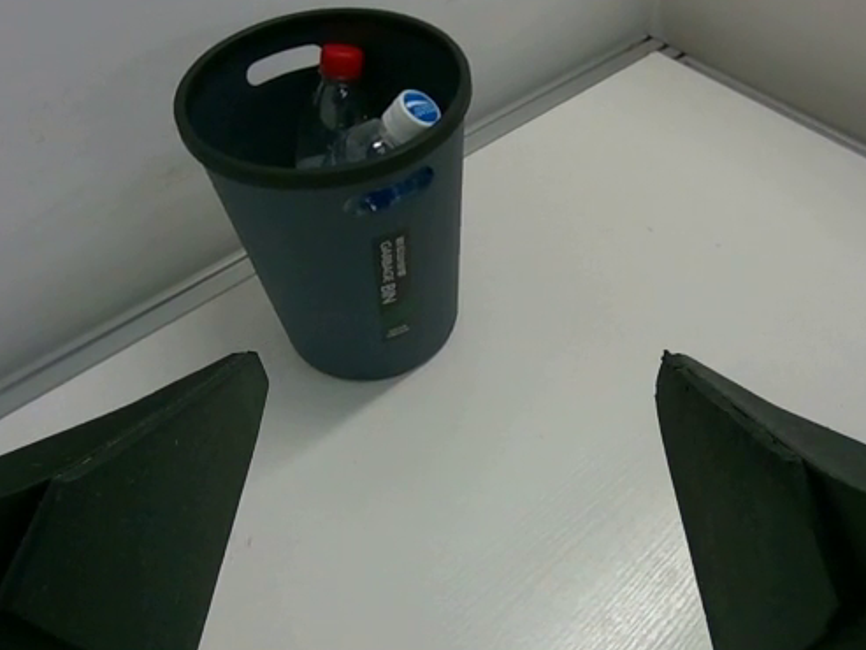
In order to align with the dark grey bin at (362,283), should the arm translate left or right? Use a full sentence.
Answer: In the photo, the dark grey bin at (362,283) is found to the left of the gripper.
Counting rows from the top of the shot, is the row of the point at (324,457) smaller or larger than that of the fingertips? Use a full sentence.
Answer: The row number is larger for the point at (324,457).
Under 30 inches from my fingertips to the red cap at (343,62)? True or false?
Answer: true
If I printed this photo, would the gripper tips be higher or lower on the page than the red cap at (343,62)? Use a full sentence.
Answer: The gripper tips are lower in the photo.
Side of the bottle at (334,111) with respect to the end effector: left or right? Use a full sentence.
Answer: With the gripper as reference, the bottle at (334,111) sits to the left.
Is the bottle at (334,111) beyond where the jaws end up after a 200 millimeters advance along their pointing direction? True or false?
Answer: true
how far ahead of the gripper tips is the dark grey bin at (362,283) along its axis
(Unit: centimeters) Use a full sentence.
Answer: In the gripper's forward direction, the gap from the tips to the dark grey bin at (362,283) measures 22.8 centimeters.
